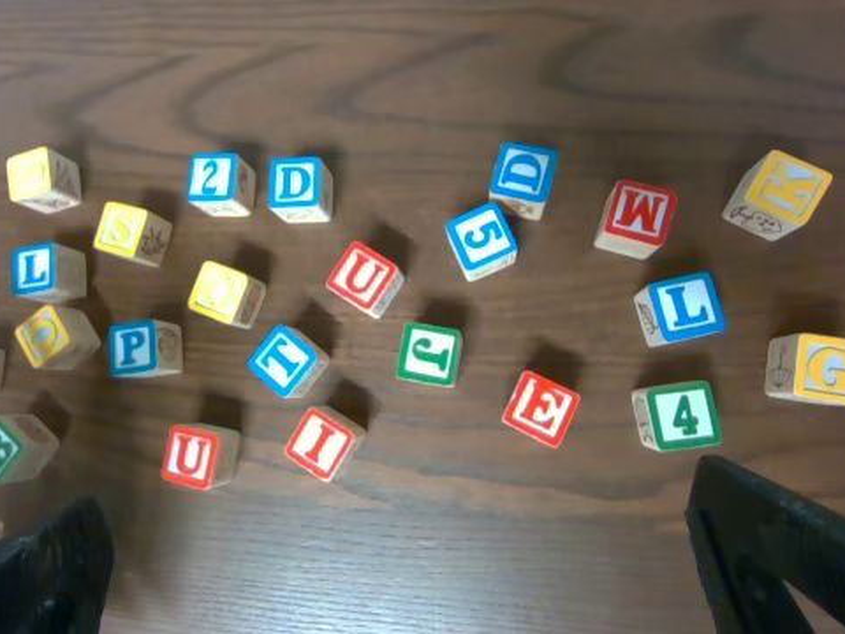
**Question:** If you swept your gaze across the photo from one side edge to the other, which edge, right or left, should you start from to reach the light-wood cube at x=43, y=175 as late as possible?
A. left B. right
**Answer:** B.

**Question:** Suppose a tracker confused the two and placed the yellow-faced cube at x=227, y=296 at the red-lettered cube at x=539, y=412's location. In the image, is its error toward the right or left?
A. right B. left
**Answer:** A.

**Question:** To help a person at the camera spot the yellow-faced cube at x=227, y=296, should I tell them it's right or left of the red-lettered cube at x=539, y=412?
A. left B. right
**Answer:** A.

